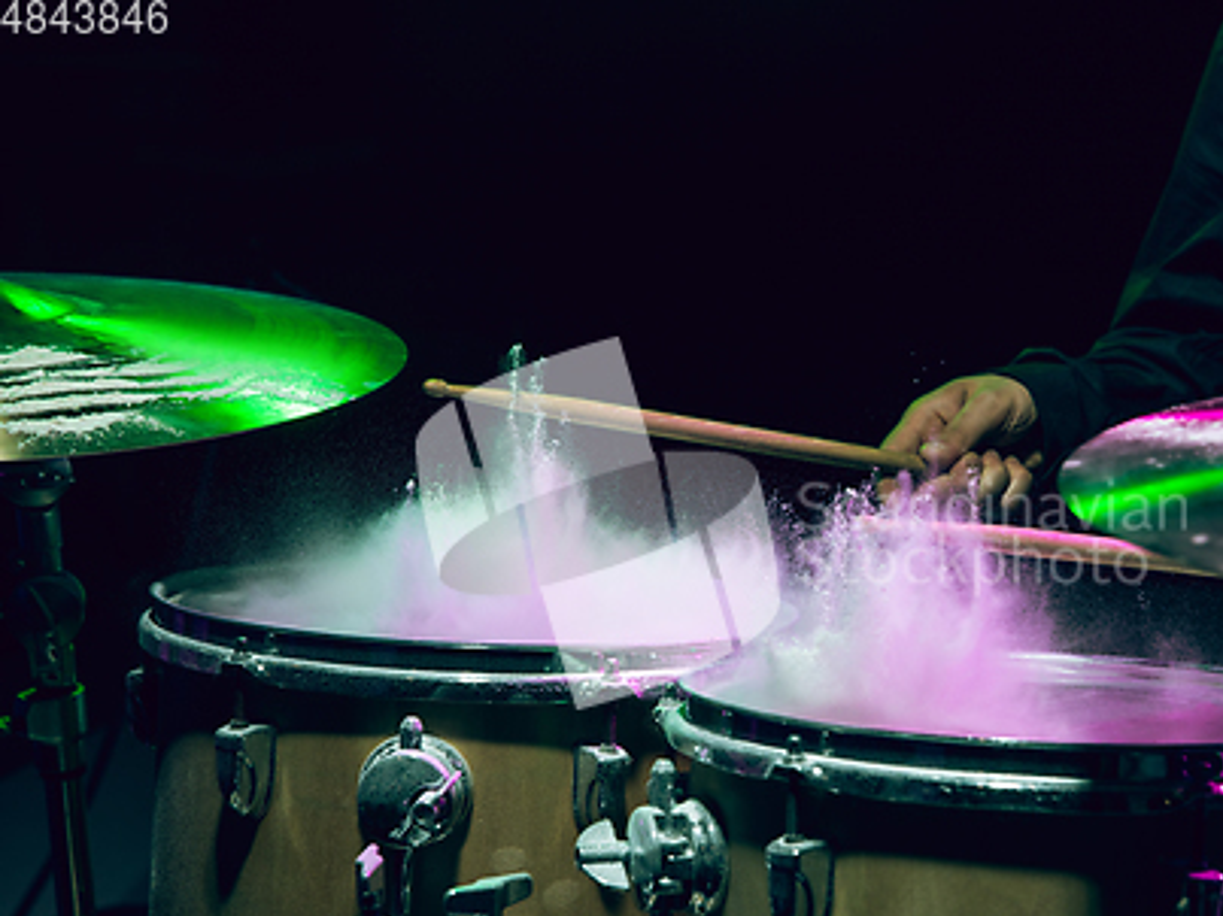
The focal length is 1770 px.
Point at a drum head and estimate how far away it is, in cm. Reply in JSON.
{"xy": [1033, 732], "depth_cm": 81.6}
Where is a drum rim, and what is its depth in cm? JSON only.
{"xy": [1036, 759], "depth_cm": 72.0}
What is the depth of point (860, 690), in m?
0.864
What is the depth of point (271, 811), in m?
0.925
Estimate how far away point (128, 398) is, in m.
0.947
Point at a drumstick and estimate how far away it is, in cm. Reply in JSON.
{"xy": [684, 429], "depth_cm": 96.4}
